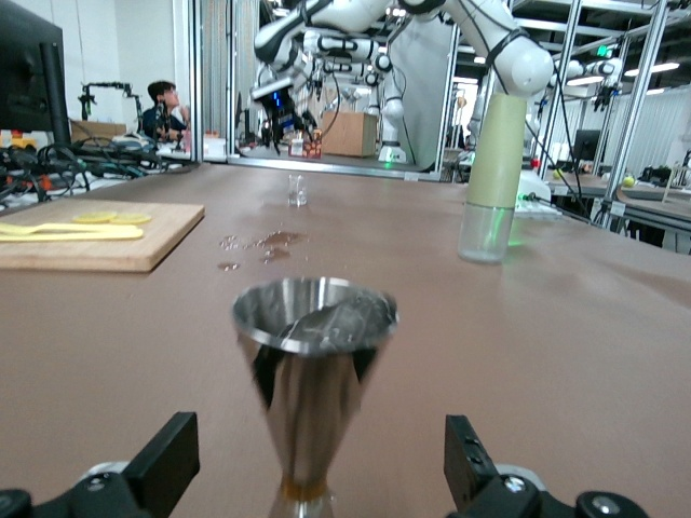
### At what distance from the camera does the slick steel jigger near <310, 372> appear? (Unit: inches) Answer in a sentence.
The slick steel jigger near <310, 372> sits about 4.6 inches away.

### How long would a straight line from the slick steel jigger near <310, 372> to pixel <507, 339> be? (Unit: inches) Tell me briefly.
Best guess: 12.1 inches.

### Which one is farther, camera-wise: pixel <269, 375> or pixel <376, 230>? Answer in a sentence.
The more distant is pixel <376, 230>.

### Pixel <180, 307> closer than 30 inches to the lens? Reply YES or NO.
YES

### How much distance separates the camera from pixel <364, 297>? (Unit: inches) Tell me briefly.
Depth: 5.6 inches.

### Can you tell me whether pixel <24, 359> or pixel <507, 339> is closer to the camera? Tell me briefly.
Pixel <24, 359>.

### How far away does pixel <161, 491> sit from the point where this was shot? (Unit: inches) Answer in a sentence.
The camera is 4.8 inches from pixel <161, 491>.

